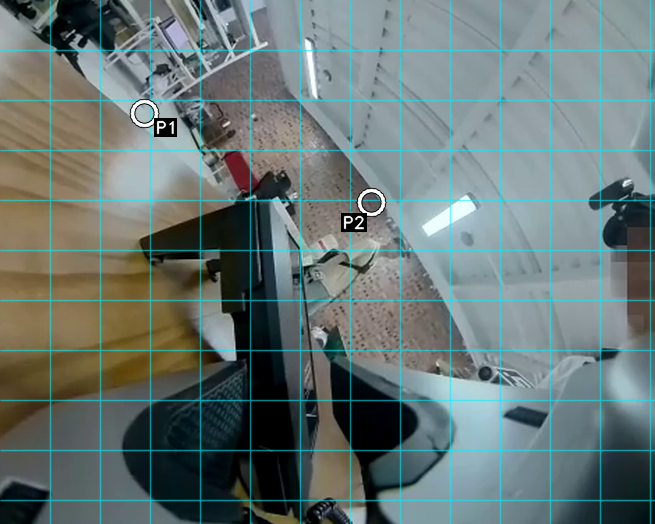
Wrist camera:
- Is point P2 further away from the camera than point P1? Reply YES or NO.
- YES.
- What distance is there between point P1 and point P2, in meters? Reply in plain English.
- Around 3.68 metres, point to point.
